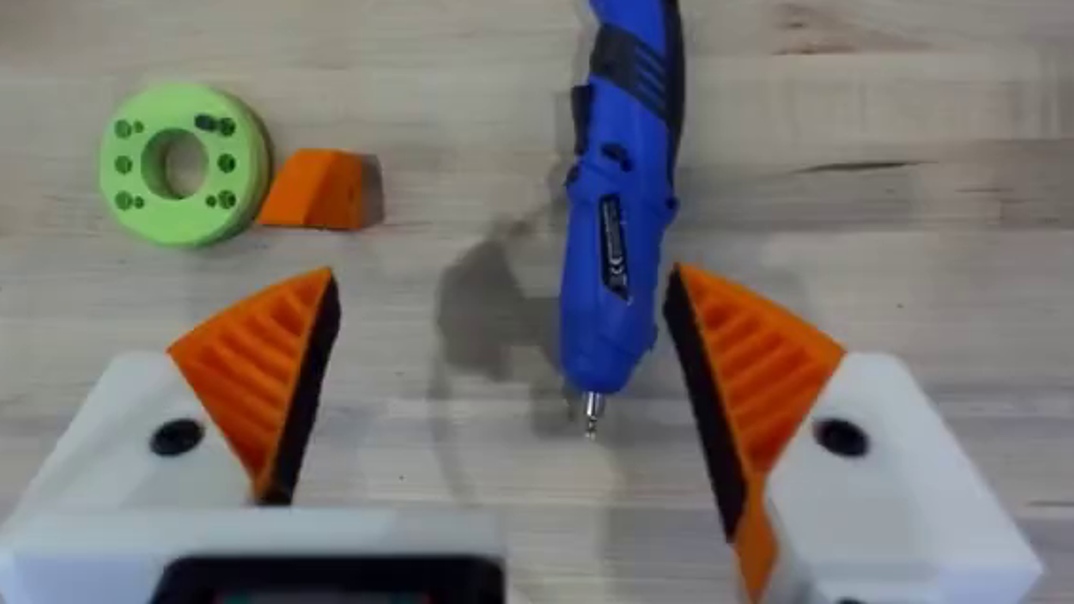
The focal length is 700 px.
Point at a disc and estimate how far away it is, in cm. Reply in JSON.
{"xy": [183, 162], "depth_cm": 38.6}
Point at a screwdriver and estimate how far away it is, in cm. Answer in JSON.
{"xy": [626, 188], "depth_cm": 32.7}
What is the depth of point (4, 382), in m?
0.40
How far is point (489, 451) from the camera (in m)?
0.38
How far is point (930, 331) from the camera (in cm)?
35.5
